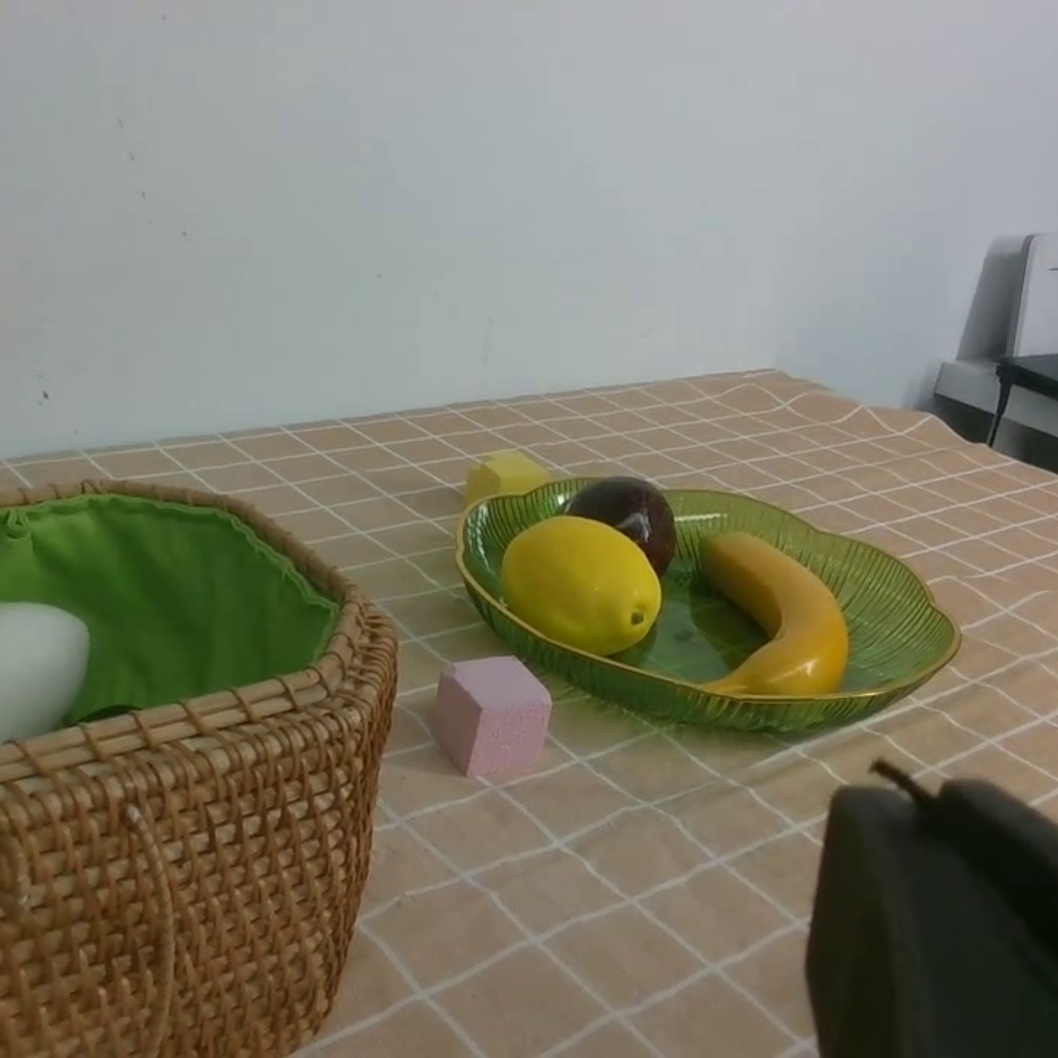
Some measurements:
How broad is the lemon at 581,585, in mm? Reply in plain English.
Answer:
The real width of the lemon at 581,585 is roughly 78 millimeters.
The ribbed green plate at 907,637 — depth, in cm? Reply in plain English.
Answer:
In this image, the depth of the ribbed green plate at 907,637 is roughly 64.4 centimeters.
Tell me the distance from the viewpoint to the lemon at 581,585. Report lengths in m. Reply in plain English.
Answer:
The depth of the lemon at 581,585 is 0.620 meters.
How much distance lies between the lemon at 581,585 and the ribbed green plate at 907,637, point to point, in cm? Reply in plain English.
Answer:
The direct distance between the lemon at 581,585 and the ribbed green plate at 907,637 works out to 16.4 centimeters.
